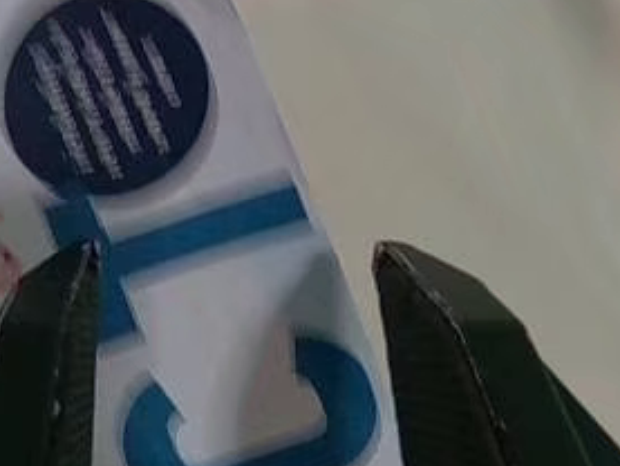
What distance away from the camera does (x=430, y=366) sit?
9.7 centimetres

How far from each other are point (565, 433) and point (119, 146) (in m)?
0.073

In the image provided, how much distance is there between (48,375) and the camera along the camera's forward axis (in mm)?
81

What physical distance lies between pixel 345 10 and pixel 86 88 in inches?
3.96

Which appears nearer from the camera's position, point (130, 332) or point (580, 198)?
point (130, 332)

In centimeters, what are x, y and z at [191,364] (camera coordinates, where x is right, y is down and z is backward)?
(-1.7, 1.8, -12.7)

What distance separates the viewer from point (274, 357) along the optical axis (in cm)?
13.0

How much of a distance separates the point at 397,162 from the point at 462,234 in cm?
2.0

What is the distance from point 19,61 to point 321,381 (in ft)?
0.210

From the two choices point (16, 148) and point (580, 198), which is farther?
point (580, 198)

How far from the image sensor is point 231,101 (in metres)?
0.132

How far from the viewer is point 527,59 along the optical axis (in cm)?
21.8

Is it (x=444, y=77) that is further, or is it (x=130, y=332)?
(x=444, y=77)

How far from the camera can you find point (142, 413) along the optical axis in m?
0.126

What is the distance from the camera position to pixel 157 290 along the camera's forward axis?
0.418ft

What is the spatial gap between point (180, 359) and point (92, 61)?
0.148ft

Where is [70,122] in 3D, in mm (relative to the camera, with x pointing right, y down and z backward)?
(-35, -16, -128)

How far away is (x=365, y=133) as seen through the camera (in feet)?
0.662

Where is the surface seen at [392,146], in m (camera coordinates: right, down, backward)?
(0.017, -0.019, -0.202)

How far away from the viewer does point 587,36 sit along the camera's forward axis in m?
0.223

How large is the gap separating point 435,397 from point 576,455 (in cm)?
1.7
